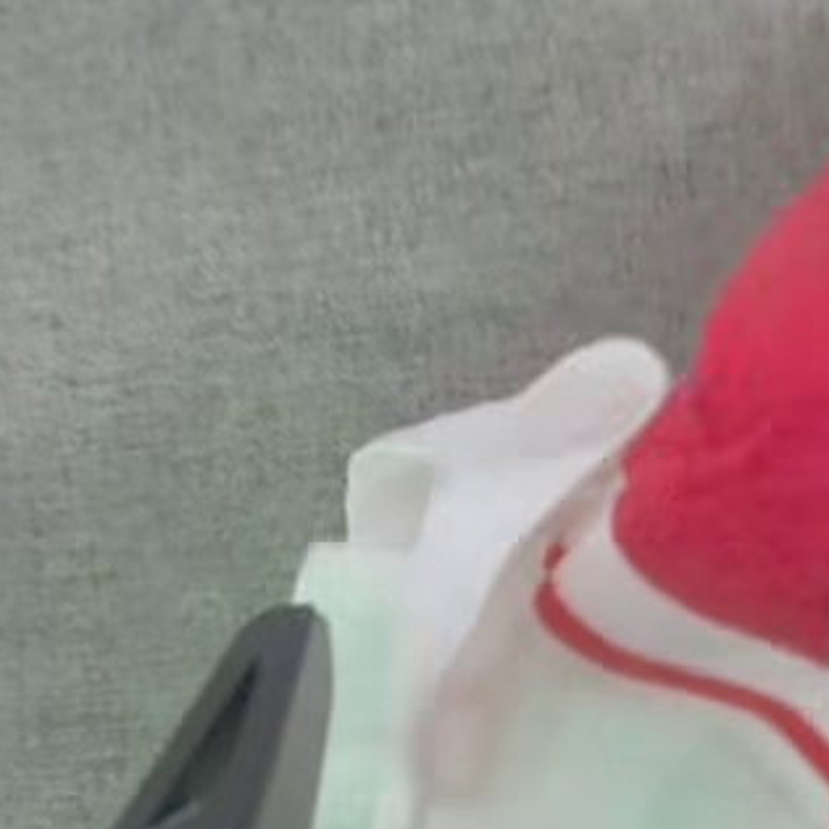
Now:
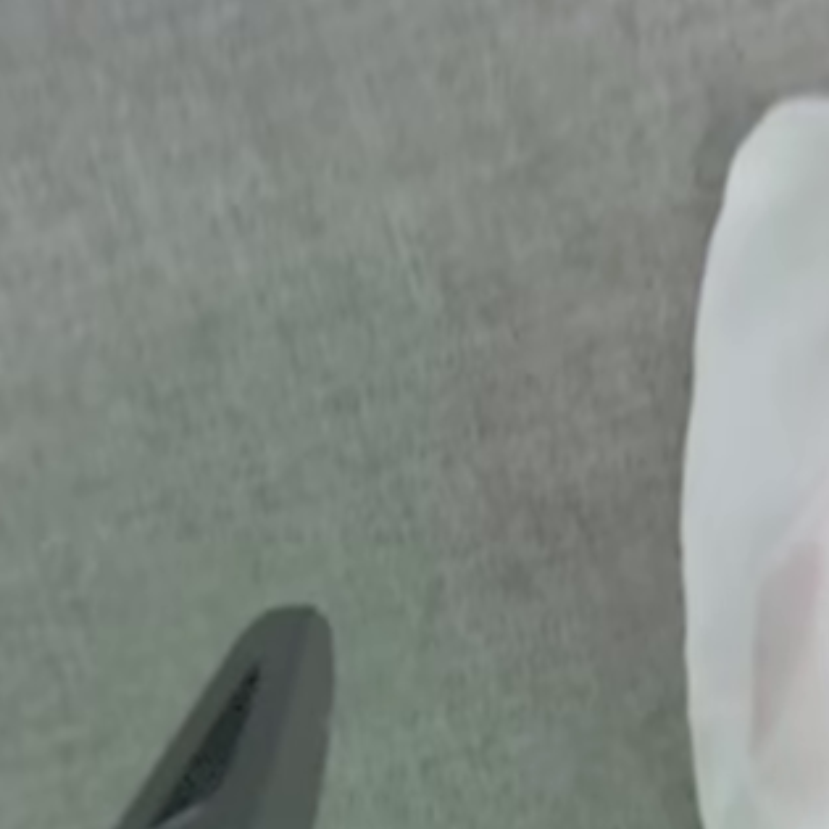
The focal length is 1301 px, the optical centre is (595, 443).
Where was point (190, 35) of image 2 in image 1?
out of view
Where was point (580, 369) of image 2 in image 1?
out of view
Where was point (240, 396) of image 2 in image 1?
out of view
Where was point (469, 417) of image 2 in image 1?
out of view
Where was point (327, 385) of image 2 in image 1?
out of view
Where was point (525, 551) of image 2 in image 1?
out of view
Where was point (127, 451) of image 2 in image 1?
out of view
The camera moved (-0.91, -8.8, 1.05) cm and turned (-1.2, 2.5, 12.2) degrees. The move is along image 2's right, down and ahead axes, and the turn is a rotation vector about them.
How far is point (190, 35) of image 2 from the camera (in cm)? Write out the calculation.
Match in image 1: out of view, so can't triangulate
Depth by eye ≈ 14.3 cm
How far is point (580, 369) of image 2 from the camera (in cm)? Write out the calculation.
Match in image 1: out of view, so can't triangulate
Depth by eye ≈ 13.6 cm
